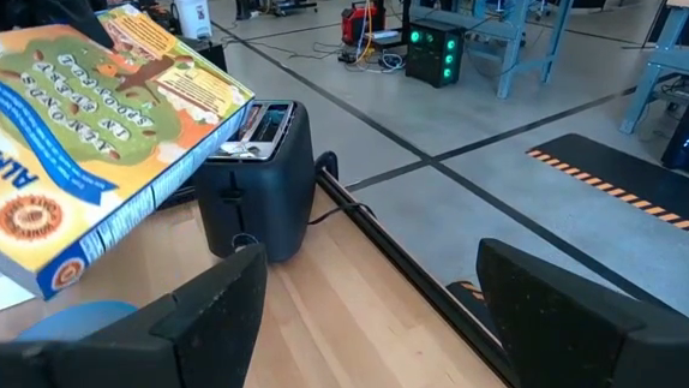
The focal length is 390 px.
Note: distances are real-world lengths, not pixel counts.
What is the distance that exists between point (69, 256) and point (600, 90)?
4062 mm

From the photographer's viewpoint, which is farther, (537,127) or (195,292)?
(537,127)

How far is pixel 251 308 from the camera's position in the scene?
9.2cm

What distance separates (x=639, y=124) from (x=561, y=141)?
2.185 ft

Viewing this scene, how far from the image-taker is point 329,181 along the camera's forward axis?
768 mm

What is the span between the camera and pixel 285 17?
6096 millimetres

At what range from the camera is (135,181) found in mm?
347

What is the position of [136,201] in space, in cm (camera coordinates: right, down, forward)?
(-18.8, 0.6, 34.4)

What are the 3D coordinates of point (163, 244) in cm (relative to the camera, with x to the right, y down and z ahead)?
(-30.8, 8.6, 65.0)

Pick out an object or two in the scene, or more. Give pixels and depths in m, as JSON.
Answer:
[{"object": "black toaster", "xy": [259, 183], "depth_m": 0.510}]

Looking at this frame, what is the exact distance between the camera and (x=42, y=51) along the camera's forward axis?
1.202 ft

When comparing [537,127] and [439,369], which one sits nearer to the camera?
[439,369]

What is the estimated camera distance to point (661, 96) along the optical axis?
272.2 cm

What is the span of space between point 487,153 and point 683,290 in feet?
4.12

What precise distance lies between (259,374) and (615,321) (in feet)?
1.50

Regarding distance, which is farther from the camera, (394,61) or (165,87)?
(394,61)

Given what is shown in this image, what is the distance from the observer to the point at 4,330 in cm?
51.0

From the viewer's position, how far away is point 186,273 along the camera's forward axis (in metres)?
0.59
